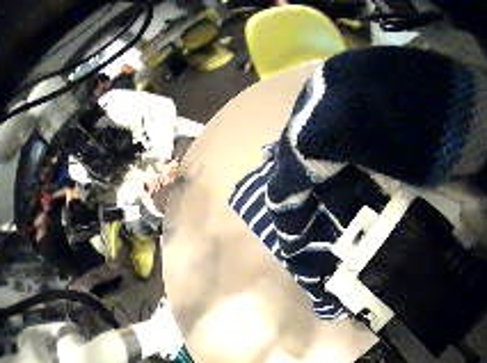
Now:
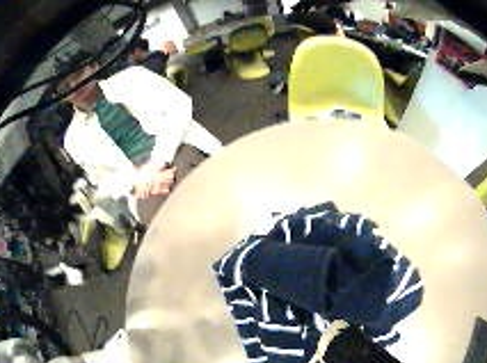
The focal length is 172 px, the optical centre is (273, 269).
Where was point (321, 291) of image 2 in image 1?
moved
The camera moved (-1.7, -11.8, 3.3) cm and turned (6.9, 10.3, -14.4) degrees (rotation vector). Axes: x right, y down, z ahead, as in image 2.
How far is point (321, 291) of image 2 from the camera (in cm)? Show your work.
In image 1: it moved, so can't triangulate
Estimated depth ~ 10.5 cm
